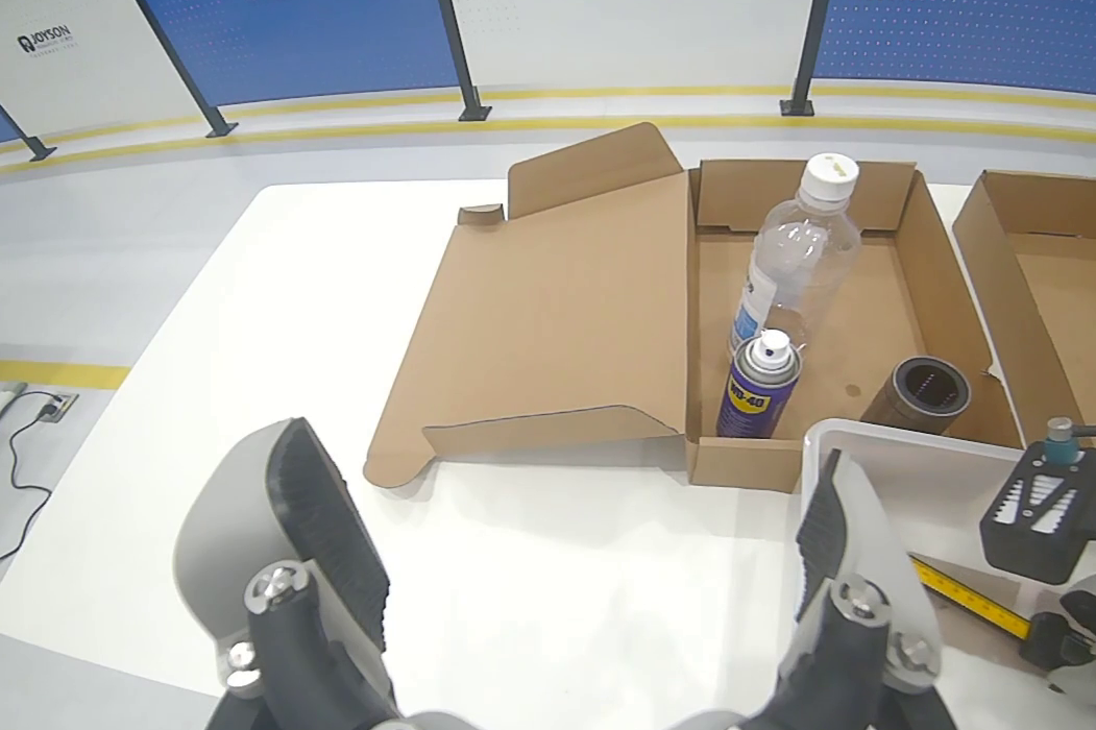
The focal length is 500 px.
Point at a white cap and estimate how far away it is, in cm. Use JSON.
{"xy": [831, 175], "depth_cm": 28.0}
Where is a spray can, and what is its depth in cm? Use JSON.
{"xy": [766, 367], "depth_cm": 31.5}
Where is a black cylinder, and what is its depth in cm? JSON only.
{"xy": [924, 393], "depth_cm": 34.7}
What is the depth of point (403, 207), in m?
0.621
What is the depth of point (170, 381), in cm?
51.1
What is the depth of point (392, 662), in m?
0.342
